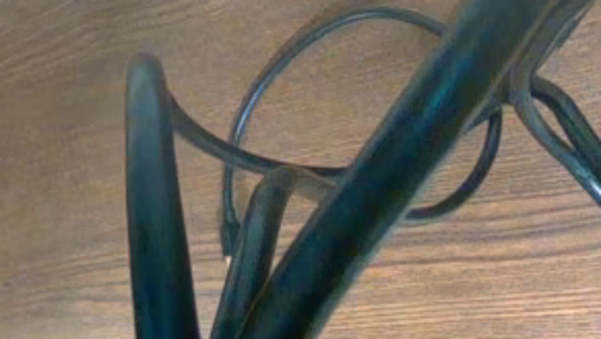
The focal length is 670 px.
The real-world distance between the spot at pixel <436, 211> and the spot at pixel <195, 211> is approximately 14 cm.
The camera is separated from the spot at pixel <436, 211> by 35 cm.
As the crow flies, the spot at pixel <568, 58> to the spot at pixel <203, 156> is 20 cm.
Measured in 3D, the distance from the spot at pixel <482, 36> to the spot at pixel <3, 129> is 47 cm.
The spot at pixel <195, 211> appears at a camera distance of 41 cm.
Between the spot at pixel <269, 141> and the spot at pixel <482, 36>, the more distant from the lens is the spot at pixel <269, 141>.
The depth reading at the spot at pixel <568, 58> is 33 cm.
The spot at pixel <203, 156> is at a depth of 41 cm.
